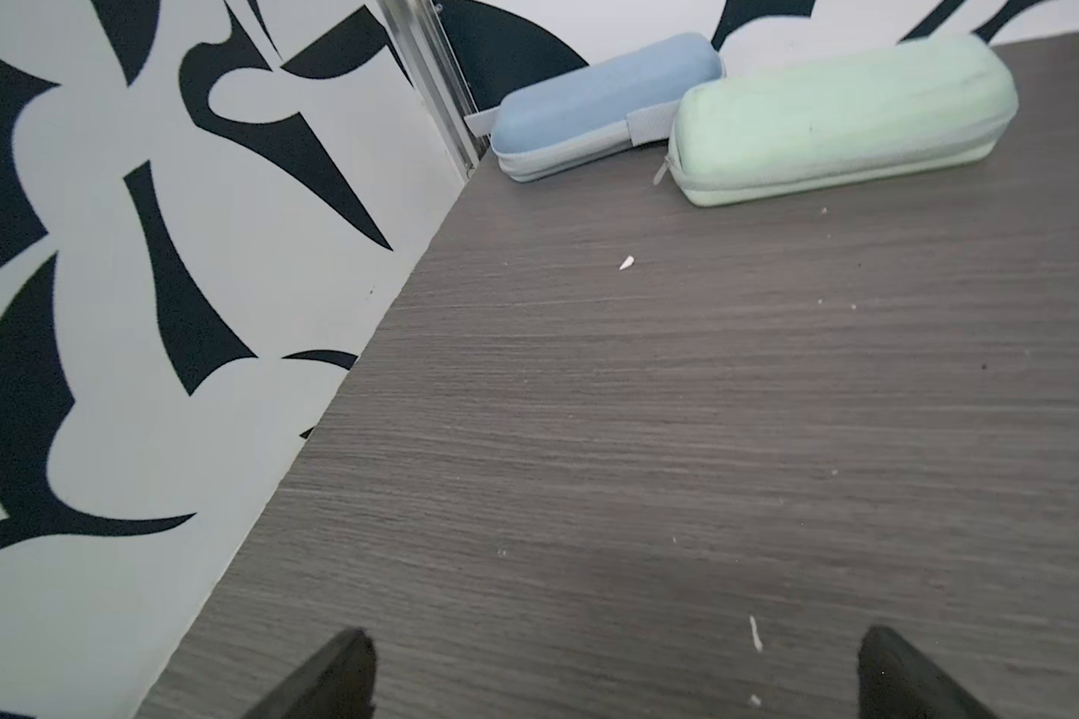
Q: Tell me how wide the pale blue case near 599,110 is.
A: about 6.9 cm
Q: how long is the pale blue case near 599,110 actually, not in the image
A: about 17.6 cm
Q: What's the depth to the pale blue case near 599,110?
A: about 36.4 cm
